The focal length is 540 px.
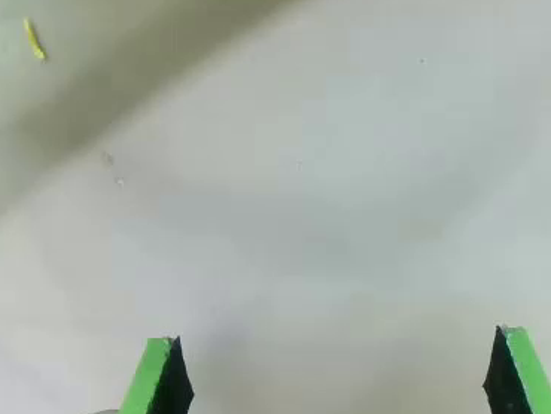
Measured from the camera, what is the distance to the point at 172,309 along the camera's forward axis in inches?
9.88

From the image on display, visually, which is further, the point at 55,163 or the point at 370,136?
the point at 55,163

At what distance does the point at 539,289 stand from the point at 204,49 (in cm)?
19.4

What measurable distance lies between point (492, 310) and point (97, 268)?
0.619 ft

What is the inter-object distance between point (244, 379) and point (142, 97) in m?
0.145

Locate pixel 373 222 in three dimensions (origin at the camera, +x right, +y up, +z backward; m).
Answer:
(0.043, -0.007, -0.234)

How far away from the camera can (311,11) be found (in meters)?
0.248

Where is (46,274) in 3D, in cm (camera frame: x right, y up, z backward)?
(-12.1, -3.5, -26.7)

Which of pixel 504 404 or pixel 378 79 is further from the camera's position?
pixel 378 79

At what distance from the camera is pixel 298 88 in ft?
0.807

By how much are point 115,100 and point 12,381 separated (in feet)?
0.541

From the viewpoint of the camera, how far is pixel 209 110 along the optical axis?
255 mm

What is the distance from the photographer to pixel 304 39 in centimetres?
24.8

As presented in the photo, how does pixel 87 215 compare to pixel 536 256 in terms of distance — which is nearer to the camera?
pixel 536 256

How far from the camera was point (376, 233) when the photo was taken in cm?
23.3

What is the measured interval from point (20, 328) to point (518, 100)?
0.278 meters

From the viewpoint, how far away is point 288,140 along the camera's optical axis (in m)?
0.245

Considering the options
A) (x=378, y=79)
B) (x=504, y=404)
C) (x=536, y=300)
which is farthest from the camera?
(x=378, y=79)

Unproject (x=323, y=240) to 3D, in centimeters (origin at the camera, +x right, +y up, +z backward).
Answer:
(2.1, -1.5, -23.8)

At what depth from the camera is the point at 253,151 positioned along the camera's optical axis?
0.248 metres

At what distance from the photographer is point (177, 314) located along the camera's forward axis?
0.820 ft

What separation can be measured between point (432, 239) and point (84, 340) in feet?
0.584

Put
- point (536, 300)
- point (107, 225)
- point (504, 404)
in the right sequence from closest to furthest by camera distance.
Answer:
point (504, 404) → point (536, 300) → point (107, 225)
